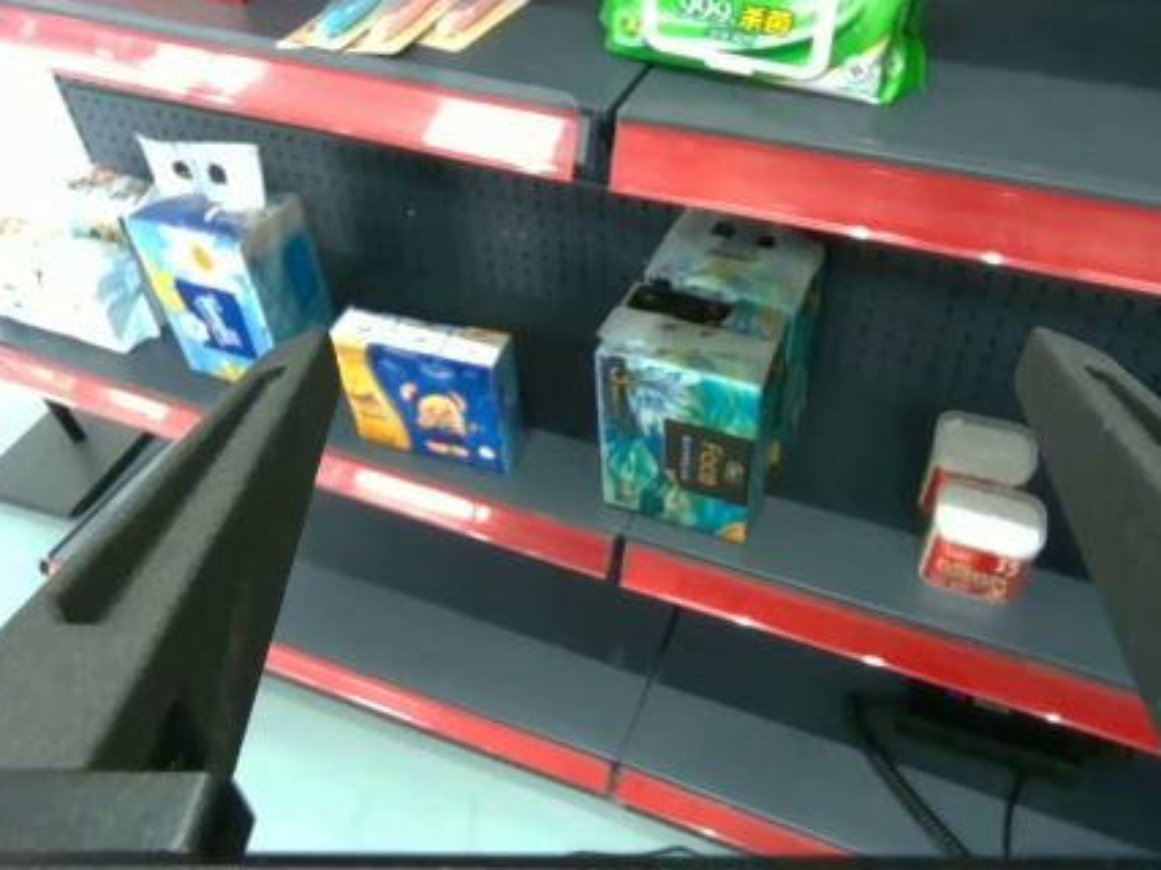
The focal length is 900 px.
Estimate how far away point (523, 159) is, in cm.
53.2
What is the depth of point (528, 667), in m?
1.067
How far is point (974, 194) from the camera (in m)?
0.458
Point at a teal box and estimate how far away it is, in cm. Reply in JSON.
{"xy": [232, 270], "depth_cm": 79.0}
